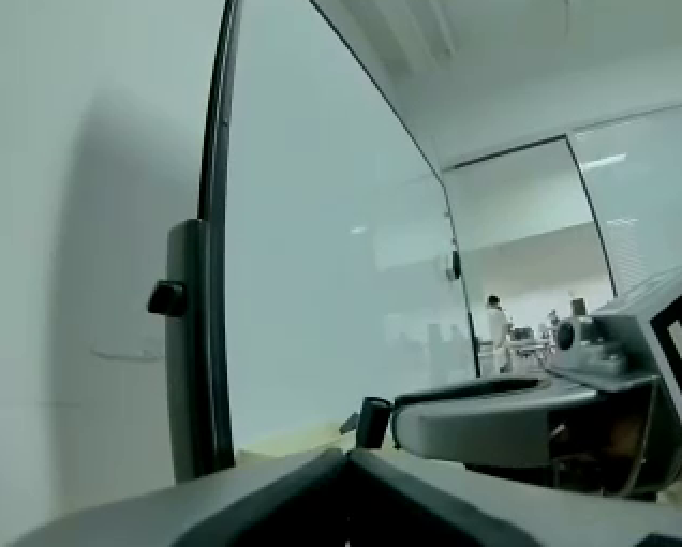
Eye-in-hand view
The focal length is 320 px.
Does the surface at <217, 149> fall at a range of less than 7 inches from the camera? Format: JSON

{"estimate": false}

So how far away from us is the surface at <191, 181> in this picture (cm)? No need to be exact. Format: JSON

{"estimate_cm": 57}

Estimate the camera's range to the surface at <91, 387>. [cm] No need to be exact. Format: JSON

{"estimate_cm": 36}

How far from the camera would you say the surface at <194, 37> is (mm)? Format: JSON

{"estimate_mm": 613}

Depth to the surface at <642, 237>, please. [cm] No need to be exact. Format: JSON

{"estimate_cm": 146}

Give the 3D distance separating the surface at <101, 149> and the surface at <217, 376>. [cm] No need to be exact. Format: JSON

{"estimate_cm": 45}

